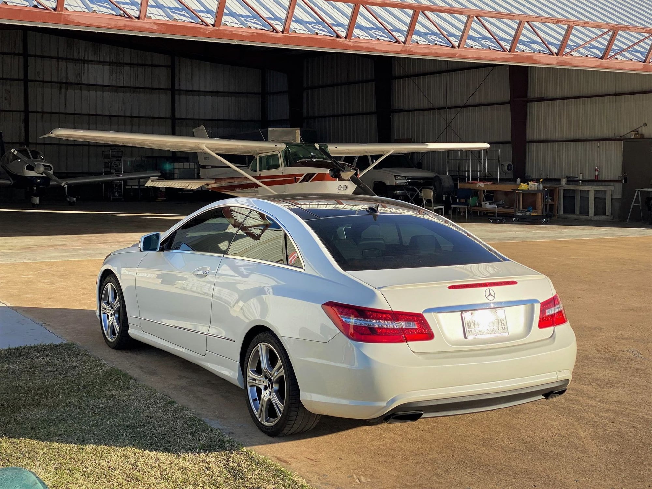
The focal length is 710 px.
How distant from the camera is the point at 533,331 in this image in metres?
3.93

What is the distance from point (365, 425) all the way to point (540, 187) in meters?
22.1

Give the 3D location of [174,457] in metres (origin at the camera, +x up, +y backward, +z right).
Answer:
(-1.15, -3.81, -0.82)

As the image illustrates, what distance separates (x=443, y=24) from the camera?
19.5 m

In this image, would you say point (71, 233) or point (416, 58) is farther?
point (416, 58)

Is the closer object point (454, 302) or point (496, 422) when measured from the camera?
point (454, 302)

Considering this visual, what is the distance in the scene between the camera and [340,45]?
16.7 metres

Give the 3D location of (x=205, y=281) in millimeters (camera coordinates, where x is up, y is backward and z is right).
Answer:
(-253, -4871, -833)

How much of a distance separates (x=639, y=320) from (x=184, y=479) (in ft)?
19.4

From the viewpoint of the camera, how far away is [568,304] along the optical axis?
28.4 feet

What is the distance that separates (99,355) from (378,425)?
8.89ft

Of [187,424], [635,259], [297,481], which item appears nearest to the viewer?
[297,481]

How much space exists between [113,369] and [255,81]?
1539 inches

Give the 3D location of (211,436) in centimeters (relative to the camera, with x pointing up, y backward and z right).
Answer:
(-112, -411, -67)

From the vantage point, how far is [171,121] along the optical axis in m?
40.8

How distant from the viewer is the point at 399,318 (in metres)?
3.64

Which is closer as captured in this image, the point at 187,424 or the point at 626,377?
the point at 187,424

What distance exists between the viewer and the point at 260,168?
22.0 meters

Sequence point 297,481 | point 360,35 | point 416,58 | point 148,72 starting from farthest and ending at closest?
point 148,72
point 416,58
point 360,35
point 297,481

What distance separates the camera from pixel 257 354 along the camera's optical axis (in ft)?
14.1

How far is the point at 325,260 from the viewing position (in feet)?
13.4

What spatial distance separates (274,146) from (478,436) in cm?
1745

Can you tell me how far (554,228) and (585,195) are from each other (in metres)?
6.10
